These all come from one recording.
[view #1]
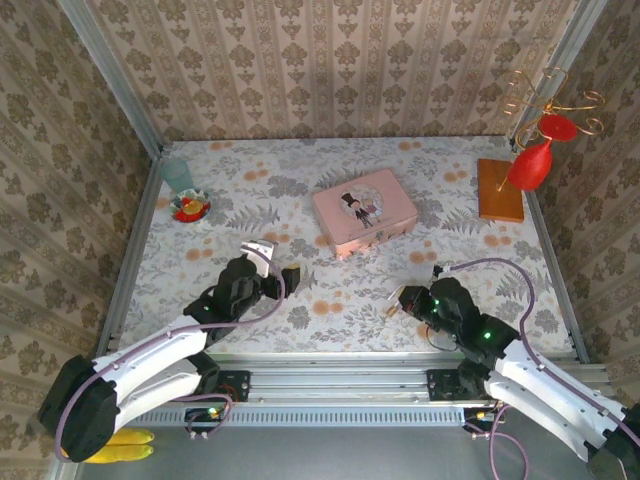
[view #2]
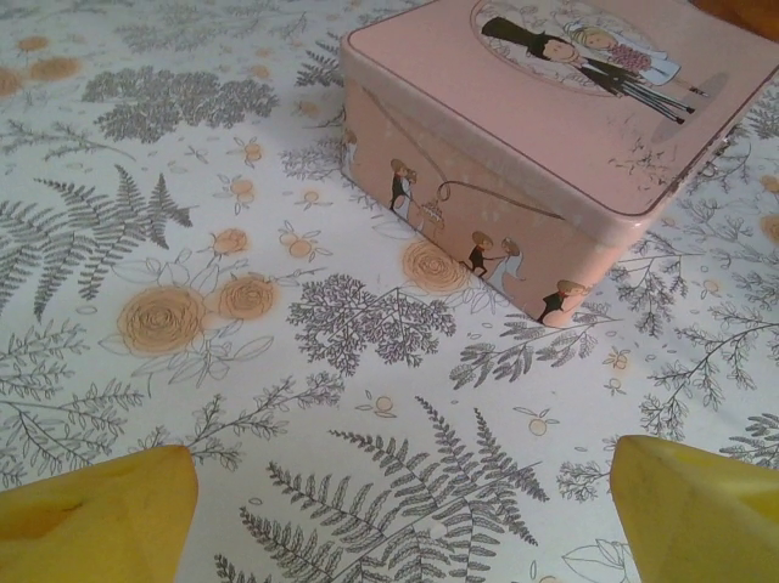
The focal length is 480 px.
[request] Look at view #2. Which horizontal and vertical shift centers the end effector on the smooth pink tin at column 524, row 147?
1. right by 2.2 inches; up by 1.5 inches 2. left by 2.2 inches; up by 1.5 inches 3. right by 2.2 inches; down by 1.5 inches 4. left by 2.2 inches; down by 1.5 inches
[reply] 1
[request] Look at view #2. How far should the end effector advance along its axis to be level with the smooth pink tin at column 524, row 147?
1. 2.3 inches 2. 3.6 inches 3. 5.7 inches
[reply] 3
